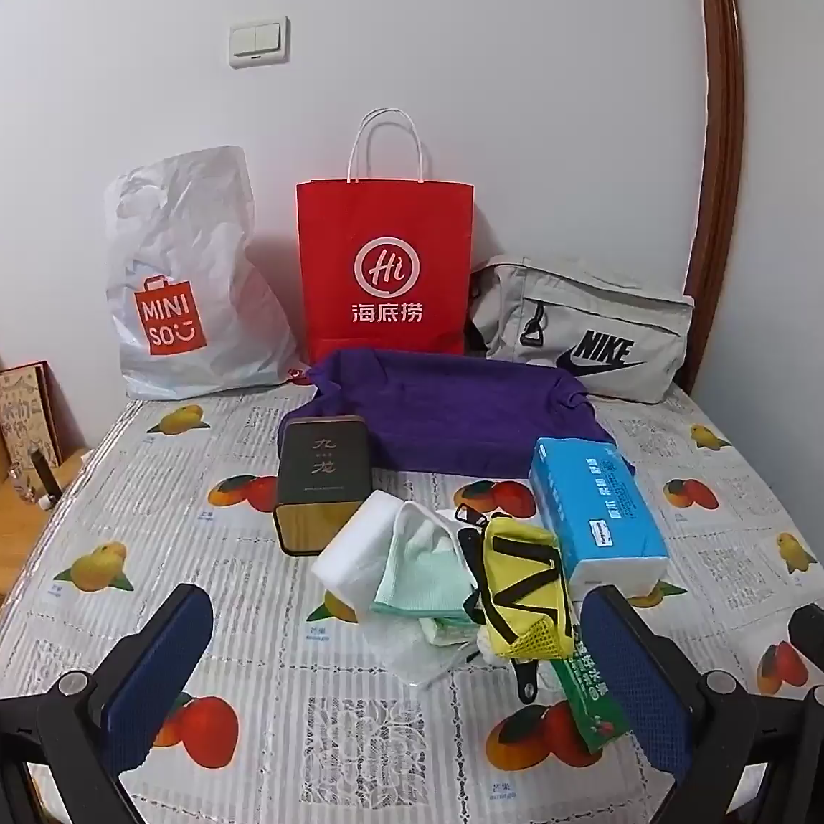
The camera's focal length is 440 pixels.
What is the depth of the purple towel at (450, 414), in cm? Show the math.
Actual size ≈ 34.7 cm
Edge pixels: (308, 403), (600, 426)
Size in pixels = √((600 - 308)² + (426 - 403)²) = 293 px
Depth = focal length · actual size / size in pixels = 440 · 34.7 / 293 = 52.1 cm
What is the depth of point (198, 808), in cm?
19.1
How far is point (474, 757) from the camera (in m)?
0.235
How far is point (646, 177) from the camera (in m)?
0.571
